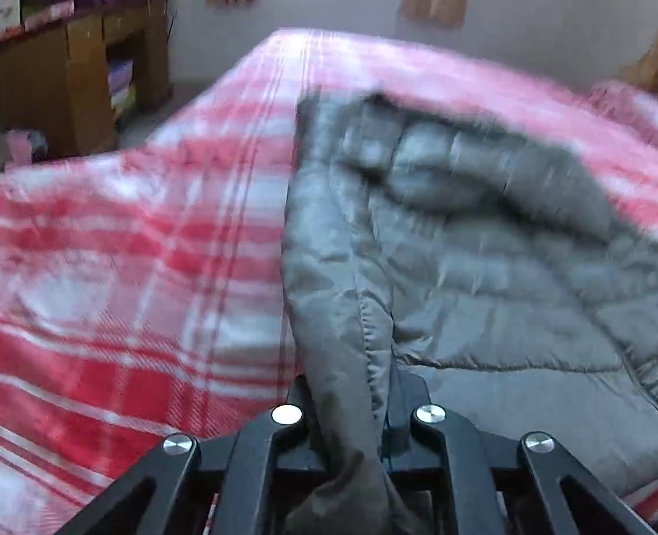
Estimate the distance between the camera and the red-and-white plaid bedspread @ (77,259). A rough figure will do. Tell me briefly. It's roughly 269 mm from the lens.
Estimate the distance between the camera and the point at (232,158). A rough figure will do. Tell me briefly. It's roughly 419 mm from the lens.
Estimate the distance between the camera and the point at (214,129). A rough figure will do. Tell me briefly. It's roughly 484 mm from the lens.
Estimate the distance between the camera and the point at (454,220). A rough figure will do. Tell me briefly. It's roughly 262 mm from the lens.
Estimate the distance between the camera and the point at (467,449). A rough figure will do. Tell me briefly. It's roughly 66 mm from the lens.
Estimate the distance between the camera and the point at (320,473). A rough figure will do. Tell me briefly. It's roughly 72 mm from the lens.
